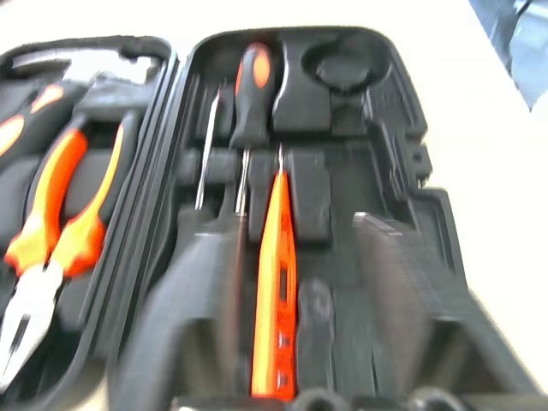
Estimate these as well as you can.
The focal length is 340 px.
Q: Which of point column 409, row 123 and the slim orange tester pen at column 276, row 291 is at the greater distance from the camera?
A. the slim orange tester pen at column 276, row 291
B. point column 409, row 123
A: B
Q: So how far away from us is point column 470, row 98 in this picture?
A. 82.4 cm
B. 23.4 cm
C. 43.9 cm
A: B
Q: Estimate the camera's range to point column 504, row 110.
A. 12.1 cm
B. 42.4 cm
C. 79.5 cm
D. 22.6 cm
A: D
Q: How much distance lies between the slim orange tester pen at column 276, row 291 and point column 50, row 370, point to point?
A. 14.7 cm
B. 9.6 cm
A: B
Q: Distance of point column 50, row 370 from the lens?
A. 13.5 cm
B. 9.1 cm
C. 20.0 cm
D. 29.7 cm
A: A
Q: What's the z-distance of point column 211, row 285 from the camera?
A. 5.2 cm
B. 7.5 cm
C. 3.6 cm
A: B
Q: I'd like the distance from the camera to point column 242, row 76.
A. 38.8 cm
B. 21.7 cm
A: B
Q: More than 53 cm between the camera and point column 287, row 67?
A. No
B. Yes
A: A
